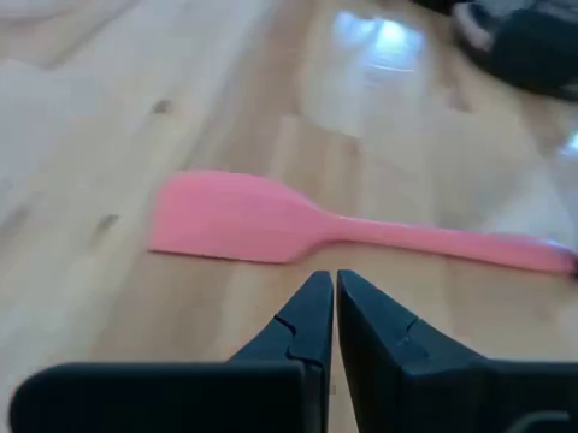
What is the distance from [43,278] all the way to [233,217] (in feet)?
0.212

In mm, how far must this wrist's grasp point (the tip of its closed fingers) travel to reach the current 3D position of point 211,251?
54

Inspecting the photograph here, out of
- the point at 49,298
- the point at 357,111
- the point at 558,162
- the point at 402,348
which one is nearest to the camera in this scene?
the point at 402,348

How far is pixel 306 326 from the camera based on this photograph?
71mm

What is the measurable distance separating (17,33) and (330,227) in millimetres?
185

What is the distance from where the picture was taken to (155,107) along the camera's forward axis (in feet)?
0.623

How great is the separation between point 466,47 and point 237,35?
0.772ft

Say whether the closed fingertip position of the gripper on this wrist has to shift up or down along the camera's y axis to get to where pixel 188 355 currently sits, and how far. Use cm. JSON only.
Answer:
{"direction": "down", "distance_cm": 2.2}

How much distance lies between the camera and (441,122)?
26.2 centimetres

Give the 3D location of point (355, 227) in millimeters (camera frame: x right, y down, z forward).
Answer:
(29, 5, 169)

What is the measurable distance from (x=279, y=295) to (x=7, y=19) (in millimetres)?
202

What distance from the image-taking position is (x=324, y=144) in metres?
0.207

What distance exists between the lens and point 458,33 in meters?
0.380

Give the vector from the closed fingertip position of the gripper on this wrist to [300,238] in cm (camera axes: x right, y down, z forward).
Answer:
(-0.9, -1.1, 4.5)

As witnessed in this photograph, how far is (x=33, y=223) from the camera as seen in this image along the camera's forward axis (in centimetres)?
13.3

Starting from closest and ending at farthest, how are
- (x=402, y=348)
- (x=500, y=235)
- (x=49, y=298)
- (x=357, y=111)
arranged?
(x=402, y=348) < (x=49, y=298) < (x=500, y=235) < (x=357, y=111)

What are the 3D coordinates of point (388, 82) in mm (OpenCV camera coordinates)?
(72, -97, 279)

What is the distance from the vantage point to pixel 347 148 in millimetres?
211

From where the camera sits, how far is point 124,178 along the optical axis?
15.6 cm

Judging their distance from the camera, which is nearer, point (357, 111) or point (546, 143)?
point (357, 111)

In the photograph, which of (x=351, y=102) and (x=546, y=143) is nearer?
(x=351, y=102)

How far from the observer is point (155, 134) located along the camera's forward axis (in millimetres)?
177

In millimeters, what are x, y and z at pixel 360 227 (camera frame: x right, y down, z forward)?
(31, 5, 170)

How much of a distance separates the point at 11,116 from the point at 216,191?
90 millimetres

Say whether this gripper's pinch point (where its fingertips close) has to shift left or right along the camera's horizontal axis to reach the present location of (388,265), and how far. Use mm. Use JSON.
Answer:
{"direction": "right", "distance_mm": 29}

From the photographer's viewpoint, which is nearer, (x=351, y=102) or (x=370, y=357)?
(x=370, y=357)

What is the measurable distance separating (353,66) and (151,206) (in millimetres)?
193
